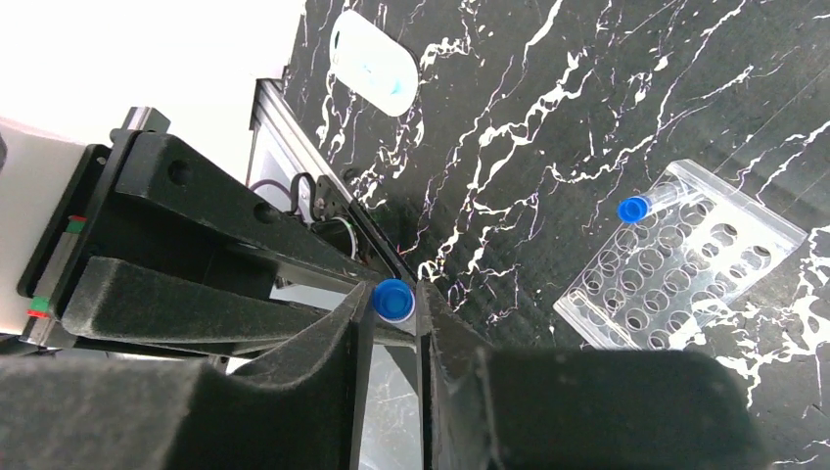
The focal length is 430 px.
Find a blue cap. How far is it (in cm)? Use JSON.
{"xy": [392, 299], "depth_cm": 13.8}
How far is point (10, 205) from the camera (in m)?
0.115
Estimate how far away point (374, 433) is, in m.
0.623
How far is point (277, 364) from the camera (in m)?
0.076
